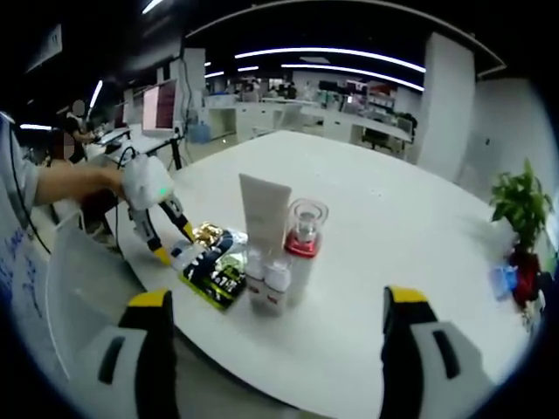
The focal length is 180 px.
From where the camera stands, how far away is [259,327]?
0.726ft

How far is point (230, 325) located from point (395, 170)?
877 millimetres

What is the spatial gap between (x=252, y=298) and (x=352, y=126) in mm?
2420

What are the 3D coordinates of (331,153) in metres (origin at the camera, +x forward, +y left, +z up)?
(0.832, -0.259, 0.268)

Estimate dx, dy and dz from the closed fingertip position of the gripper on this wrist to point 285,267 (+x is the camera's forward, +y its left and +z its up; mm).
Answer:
(54, 4, -5)

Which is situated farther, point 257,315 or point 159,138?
point 159,138

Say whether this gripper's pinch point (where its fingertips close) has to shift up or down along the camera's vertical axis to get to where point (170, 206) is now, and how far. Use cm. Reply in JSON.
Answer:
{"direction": "up", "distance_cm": 5.9}

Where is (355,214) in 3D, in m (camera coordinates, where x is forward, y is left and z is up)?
(0.445, -0.202, -0.014)

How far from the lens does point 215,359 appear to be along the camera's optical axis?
17.4 cm

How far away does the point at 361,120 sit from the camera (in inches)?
95.86

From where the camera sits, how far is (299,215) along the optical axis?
179 millimetres

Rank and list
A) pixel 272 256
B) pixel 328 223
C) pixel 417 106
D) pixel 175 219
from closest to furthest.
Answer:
pixel 272 256, pixel 175 219, pixel 328 223, pixel 417 106

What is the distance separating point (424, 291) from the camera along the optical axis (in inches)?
9.71

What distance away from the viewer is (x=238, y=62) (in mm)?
4208

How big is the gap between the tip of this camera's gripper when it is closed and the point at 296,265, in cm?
6.9

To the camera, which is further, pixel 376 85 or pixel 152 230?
pixel 376 85

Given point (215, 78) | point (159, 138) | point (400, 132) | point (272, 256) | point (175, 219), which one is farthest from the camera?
point (215, 78)

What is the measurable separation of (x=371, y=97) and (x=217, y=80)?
4.481 meters

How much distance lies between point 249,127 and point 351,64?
3.687m

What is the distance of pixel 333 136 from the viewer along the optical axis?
2237 millimetres

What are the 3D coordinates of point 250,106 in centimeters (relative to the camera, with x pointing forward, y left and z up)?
(271.4, 45.9, 172.3)

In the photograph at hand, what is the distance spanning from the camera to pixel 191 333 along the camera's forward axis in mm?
200

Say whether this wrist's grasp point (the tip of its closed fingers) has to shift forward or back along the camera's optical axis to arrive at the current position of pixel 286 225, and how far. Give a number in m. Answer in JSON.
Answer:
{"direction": "forward", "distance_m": 0.065}

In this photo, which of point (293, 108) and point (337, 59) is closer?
point (293, 108)

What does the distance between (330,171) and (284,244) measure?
1.710 ft

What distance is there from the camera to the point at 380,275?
291mm

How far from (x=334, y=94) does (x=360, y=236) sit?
15.766ft
